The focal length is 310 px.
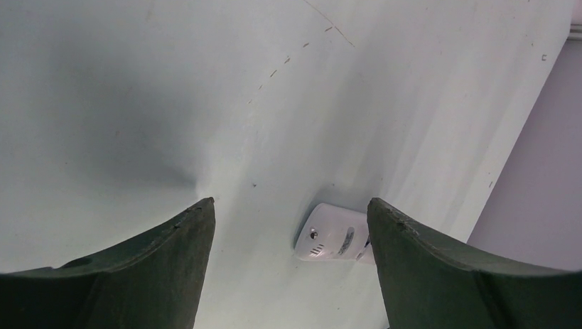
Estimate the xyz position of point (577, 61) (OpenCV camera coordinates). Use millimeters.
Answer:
(688, -247, 722)

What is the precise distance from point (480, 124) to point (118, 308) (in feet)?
1.692

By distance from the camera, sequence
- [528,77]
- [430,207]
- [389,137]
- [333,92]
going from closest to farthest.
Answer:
[333,92] < [389,137] < [430,207] < [528,77]

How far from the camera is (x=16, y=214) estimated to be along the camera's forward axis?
0.349 feet

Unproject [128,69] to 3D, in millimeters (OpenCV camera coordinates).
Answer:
(-60, -35, 114)

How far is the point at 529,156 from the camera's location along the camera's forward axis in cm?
74.1

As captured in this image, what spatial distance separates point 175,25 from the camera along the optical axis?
0.119 m

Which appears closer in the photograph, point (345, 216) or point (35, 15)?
point (35, 15)

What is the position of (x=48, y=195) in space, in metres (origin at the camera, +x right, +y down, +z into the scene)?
(-0.088, 0.011, 0.111)

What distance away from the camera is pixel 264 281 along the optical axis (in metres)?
0.221

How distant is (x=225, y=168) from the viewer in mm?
161

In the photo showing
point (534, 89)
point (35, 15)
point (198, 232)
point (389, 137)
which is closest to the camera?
point (35, 15)

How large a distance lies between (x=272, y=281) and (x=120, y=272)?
6.86 inches

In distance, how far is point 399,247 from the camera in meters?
0.104

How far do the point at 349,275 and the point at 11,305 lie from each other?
31.1 centimetres

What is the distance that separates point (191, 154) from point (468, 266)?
119 millimetres

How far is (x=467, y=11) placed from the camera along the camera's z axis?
0.952 feet

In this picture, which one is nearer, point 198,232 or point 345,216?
point 198,232

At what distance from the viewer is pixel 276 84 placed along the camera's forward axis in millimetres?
164

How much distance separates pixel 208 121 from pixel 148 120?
27mm

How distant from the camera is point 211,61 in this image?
5.30 inches

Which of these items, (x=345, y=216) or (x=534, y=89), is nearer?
(x=345, y=216)

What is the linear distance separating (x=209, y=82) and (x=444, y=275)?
117 mm
